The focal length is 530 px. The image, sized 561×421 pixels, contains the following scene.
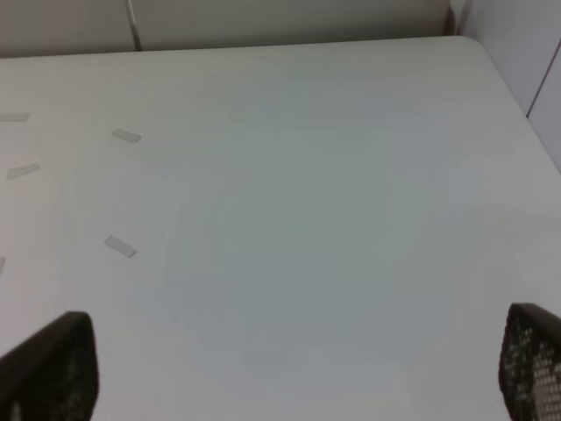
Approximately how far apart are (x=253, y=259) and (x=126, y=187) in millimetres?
153

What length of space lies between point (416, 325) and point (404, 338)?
0.60 inches

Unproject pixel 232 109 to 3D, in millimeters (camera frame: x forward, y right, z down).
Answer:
(604, -56, -115)

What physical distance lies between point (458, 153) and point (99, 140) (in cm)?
37.4

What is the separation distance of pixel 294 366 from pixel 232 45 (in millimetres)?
482

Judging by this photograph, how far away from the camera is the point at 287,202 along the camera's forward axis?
1.660ft

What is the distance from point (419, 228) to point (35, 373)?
0.424 m

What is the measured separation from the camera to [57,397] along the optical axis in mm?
106

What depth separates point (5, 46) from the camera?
0.701 meters

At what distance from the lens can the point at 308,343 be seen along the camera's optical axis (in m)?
0.408

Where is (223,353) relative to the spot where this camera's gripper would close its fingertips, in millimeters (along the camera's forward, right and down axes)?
(282, -47, 77)

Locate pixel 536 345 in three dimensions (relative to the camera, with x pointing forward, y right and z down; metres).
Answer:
(0.116, 0.054, 0.029)

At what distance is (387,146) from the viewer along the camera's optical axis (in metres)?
0.561

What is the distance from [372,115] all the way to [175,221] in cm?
25.3

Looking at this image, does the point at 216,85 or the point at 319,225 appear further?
the point at 216,85

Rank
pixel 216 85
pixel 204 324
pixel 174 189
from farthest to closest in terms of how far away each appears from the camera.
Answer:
pixel 216 85 > pixel 174 189 > pixel 204 324

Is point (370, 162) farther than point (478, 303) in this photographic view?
Yes

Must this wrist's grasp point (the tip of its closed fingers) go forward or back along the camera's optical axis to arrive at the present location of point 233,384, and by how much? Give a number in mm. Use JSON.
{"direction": "forward", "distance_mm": 266}

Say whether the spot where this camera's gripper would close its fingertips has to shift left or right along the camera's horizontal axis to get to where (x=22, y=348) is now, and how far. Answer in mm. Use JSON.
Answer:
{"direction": "left", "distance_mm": 49}

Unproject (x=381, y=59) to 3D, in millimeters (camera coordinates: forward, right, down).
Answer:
(672, 124, -190)

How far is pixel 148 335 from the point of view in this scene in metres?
0.411

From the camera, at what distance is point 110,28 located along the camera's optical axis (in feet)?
2.283

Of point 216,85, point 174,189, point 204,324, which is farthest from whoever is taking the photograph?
point 216,85

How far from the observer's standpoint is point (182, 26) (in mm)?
702

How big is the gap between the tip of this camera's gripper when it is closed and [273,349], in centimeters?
29.4

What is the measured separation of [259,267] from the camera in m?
0.454

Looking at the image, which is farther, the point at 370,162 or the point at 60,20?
the point at 60,20
